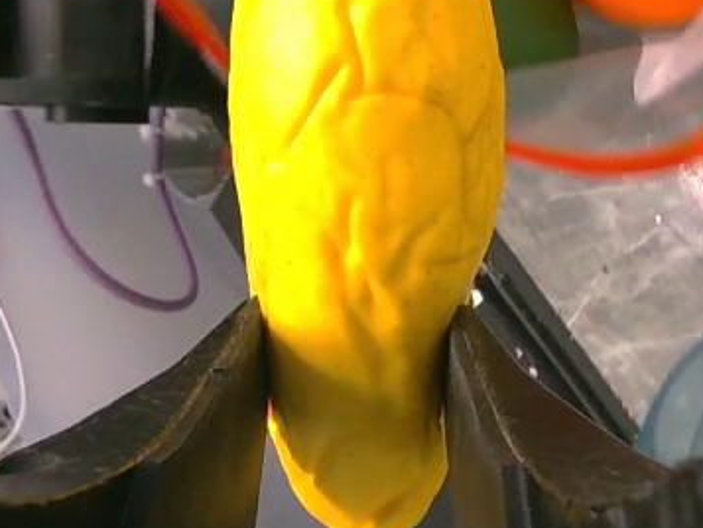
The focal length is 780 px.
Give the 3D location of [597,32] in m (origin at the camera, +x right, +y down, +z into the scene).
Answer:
(0.077, -0.072, 0.235)

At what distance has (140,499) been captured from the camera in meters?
0.07

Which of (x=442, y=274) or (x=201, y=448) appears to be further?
(x=442, y=274)

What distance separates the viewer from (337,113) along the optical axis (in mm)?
107

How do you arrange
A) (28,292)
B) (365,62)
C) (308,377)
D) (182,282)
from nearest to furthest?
(365,62)
(308,377)
(182,282)
(28,292)

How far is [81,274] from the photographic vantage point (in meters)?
0.63

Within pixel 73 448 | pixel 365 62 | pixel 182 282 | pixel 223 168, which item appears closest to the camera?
pixel 73 448

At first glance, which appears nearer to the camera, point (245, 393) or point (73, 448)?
point (73, 448)

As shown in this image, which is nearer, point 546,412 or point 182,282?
point 546,412

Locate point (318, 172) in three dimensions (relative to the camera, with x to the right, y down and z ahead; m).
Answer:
(-0.005, -0.013, 0.111)

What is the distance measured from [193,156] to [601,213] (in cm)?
28.2

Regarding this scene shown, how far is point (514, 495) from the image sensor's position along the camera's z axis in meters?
0.07

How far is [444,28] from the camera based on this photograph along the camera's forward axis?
0.351 ft

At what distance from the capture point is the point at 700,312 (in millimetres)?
304

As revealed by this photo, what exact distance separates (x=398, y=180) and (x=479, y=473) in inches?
1.70

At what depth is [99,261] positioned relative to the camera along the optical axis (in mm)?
607

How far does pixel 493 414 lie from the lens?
0.09 metres

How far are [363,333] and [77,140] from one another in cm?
54.3

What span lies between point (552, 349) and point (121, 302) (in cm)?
35.6

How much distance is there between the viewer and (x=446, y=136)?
0.11 m

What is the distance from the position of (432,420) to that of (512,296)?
23.6cm

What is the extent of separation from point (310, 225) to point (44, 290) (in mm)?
617

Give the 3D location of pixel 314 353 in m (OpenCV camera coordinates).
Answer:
(-0.006, 0.014, 0.126)
